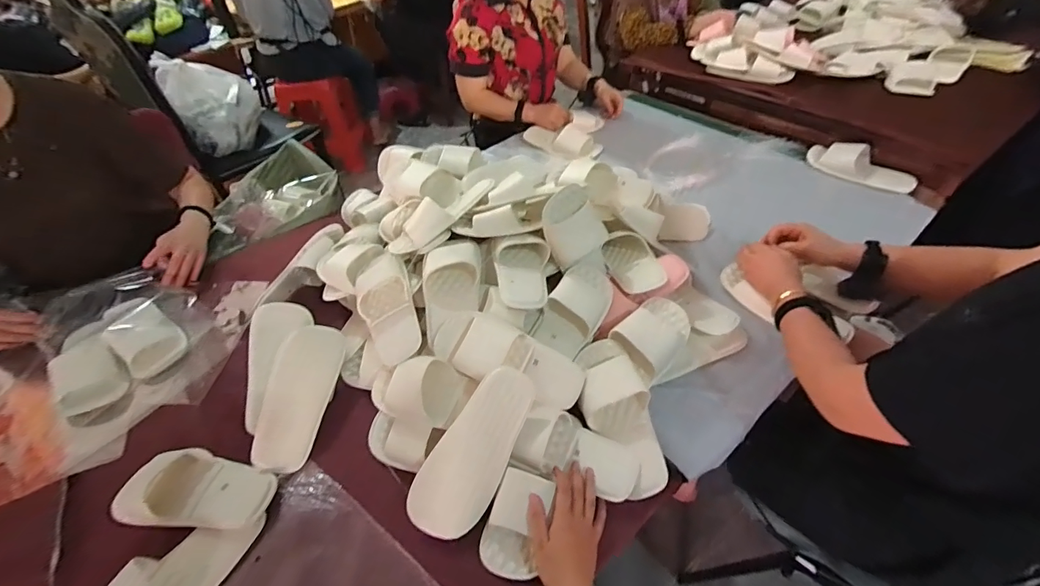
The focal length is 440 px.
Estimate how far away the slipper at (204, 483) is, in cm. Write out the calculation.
Opposite edges: (122, 486), (275, 493)
True size parallel to the image plane ≈ 22.0 cm
Apparent size = √((275 - 122)² + (493 - 486)²) = 153 px
Depth = focal length × true size / apparent size = 440 × 22.0 / 153 = 63.3 cm
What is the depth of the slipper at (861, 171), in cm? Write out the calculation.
Opposite edges: (808, 150), (917, 182)
True size parallel to the image plane ≈ 27.3 cm
Apparent size = √((917 - 808)² + (182 - 150)²) = 114 px
Depth = focal length × true size / apparent size = 440 × 27.3 / 114 = 105.4 cm
